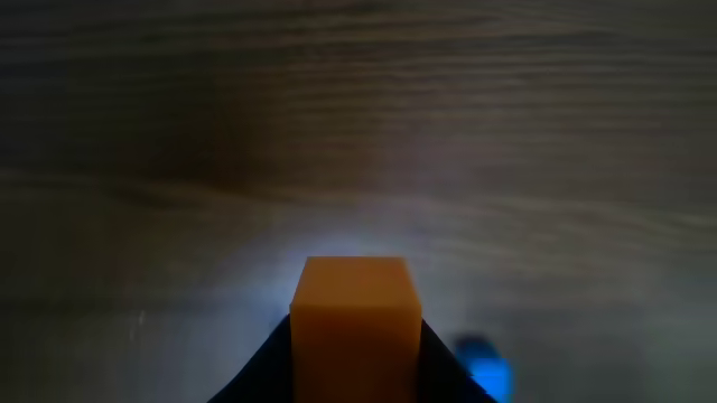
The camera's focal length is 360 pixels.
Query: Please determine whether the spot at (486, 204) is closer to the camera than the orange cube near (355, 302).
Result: no
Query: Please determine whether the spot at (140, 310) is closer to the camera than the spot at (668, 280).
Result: yes
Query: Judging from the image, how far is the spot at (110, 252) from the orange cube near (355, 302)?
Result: 20.3 centimetres
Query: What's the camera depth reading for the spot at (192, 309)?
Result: 22.5 centimetres
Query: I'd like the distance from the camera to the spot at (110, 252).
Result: 21.7 centimetres
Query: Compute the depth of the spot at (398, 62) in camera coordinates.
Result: 23.7 centimetres
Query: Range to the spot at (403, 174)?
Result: 24.1 centimetres
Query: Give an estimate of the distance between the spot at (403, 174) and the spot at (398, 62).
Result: 7.3 centimetres
